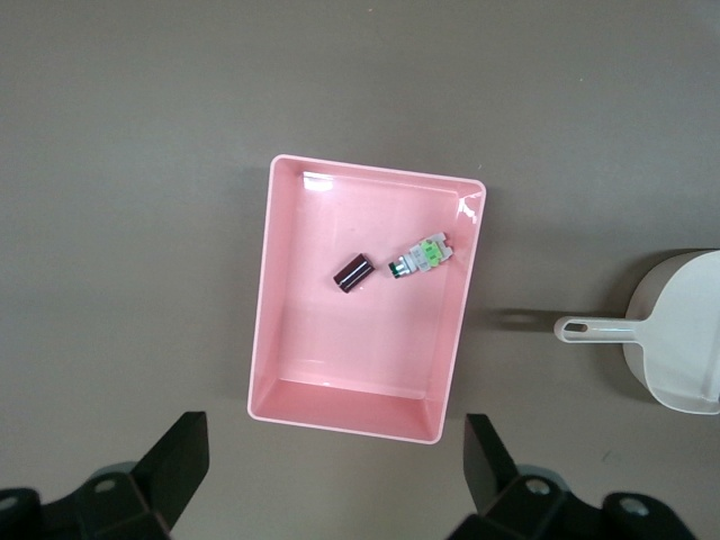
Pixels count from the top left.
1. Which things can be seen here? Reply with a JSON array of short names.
["pink tray", "small dark block", "small grey and green part", "white scoop-like object with a handle", "black gripper fingers"]
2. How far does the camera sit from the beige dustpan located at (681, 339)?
561 mm
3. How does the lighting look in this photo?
The light is soft, with a few bright reflections on the shiny plastic.
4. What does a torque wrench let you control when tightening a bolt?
How much turning force is applied
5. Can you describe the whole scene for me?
A pink rectangular tray sits on a plain grey surface with two small items inside it, one dark and one grey and green. A white object with a handle is partly in view at the right edge. Two black gripper fingers reach in from the bottom of the photo.
